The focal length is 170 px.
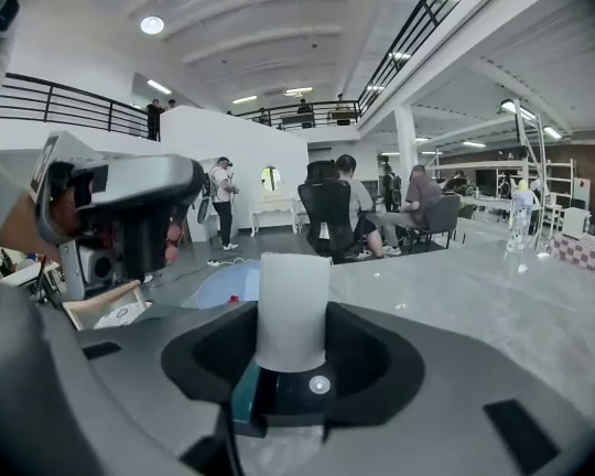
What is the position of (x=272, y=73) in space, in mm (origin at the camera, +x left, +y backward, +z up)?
(985, -4699, 6462)

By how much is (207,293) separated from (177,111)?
201.26 inches

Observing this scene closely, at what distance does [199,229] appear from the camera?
11.506 feet

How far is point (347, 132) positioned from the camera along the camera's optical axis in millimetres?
4358

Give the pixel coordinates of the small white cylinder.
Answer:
[292, 294]

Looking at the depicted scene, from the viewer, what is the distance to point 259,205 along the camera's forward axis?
351.7cm

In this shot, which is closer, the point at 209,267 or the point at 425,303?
the point at 425,303

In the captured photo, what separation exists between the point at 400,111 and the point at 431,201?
2.00 metres

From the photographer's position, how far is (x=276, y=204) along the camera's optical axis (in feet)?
11.32

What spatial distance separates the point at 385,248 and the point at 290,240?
69.15 inches

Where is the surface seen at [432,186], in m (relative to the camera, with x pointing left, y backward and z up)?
(-1.432, -1.417, 0.512)

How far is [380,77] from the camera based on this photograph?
250.3 centimetres

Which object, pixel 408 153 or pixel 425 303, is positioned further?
pixel 408 153

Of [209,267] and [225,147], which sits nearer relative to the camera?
[209,267]

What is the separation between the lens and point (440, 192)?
4.670 ft

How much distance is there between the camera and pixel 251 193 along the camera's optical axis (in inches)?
142.98

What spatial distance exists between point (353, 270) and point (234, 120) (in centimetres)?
414.1

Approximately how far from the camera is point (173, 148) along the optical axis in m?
3.26
